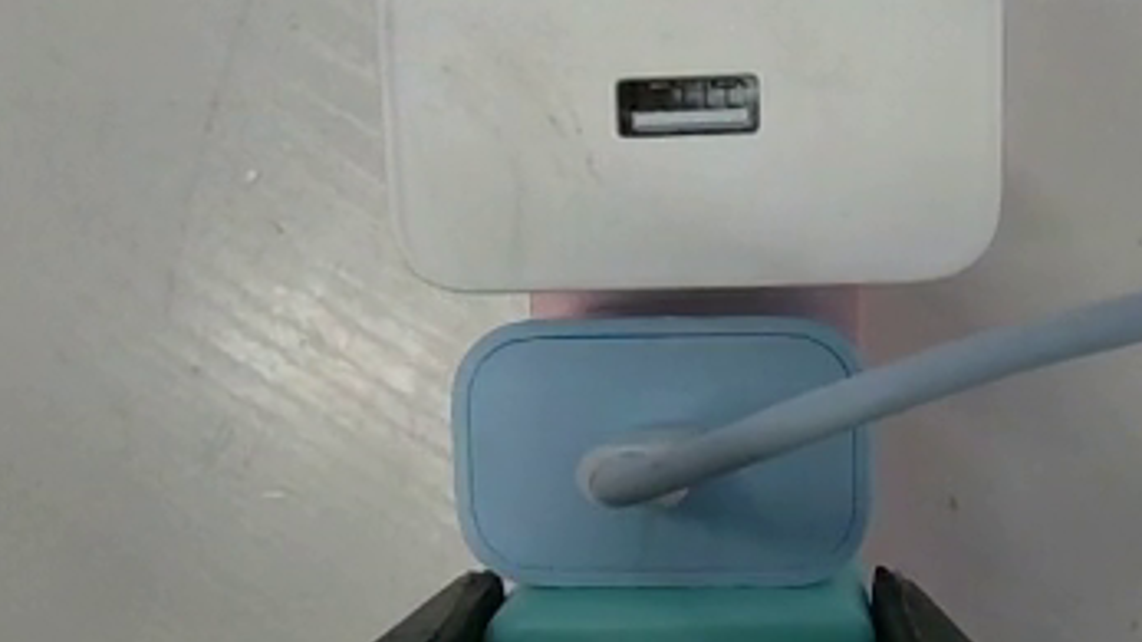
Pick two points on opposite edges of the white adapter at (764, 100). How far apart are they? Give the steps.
Actual span ≈ 5.2 cm
Edges: (385, 112), (1000, 93)
Apparent span = √((1000 - 385)² + (112 - 93)²) = 615 px
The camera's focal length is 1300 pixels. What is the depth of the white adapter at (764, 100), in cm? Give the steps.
Distance from the camera = focal length · actual span / apparent span = 1300 · 5.2 / 615 = 11.0 cm
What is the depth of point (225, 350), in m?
0.202
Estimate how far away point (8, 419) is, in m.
0.206
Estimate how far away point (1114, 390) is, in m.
0.193
